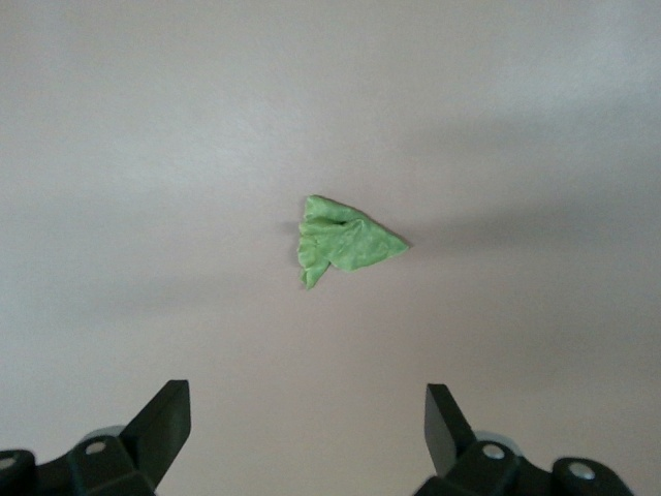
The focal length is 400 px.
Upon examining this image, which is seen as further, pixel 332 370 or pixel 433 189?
pixel 332 370

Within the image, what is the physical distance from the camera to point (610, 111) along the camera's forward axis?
14.09 inches

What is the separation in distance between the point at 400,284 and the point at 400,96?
184mm

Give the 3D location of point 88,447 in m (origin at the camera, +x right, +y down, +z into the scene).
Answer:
(-0.064, 0.051, 0.103)

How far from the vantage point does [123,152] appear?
406 mm

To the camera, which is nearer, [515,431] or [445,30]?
[445,30]

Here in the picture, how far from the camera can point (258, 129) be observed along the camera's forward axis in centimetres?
38.9

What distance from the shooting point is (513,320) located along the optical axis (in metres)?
0.42

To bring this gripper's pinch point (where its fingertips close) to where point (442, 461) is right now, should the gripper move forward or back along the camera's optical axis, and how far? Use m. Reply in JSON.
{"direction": "back", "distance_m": 0.039}

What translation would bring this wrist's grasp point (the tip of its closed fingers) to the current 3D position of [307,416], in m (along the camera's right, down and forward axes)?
(-0.021, 0.132, 0.307)

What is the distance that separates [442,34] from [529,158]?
138mm

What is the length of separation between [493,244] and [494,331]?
0.10 m

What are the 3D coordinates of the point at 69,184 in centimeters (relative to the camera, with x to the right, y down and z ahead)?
(-27.9, -7.2, 42.0)

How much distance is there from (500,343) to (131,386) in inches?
16.98

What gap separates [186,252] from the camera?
0.43 m

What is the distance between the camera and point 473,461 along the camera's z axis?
10.1cm

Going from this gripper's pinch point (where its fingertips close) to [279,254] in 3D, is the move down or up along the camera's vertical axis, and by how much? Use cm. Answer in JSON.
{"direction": "up", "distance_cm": 6.0}

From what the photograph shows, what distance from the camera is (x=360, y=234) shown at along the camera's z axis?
400 mm

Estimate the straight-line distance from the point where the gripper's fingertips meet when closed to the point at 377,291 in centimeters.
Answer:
26.5

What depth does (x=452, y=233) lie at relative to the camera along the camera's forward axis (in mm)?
399

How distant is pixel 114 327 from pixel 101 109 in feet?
0.79

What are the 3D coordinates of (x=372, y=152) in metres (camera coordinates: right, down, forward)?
(0.037, -0.096, 0.385)

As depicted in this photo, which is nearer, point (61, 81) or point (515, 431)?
point (61, 81)

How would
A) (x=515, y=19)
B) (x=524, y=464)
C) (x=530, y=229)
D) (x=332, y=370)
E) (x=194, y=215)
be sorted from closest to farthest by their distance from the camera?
(x=524, y=464) → (x=515, y=19) → (x=530, y=229) → (x=194, y=215) → (x=332, y=370)

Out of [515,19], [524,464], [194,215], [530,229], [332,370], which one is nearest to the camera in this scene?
[524,464]

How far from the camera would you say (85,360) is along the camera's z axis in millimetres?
477

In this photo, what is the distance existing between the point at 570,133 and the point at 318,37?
0.812 feet
